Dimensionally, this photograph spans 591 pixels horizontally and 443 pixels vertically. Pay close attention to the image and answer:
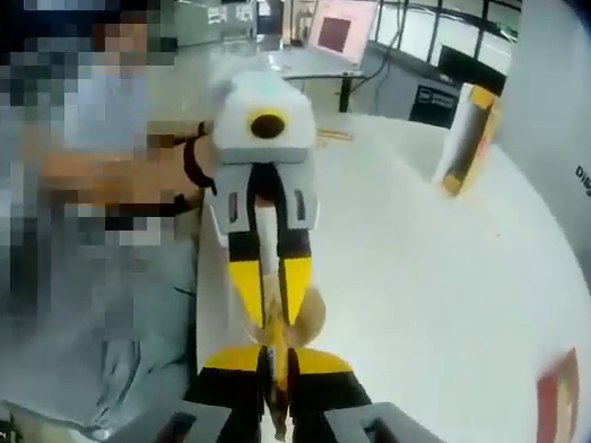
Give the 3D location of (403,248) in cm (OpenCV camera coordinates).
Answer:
(17.0, 4.0, 34.4)

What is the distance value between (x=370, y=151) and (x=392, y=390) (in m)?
0.471

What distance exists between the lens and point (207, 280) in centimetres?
28.5

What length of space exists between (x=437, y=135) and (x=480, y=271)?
52.1 cm

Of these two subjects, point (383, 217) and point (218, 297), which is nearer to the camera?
point (218, 297)

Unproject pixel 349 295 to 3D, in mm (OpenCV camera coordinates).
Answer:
(70, 94, 289)

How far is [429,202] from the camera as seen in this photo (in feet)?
1.385

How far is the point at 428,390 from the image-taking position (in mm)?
204

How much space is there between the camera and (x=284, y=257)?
6.59 inches

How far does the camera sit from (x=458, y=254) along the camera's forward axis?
1.130 feet

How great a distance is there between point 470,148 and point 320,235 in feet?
1.225

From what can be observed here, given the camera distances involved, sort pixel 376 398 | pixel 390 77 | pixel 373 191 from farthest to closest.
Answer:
pixel 390 77
pixel 373 191
pixel 376 398

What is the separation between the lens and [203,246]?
318 millimetres

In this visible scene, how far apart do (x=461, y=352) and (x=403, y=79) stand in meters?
2.273

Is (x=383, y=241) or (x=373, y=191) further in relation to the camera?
(x=373, y=191)

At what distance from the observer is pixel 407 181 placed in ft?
1.502

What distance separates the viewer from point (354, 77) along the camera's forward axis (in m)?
0.572
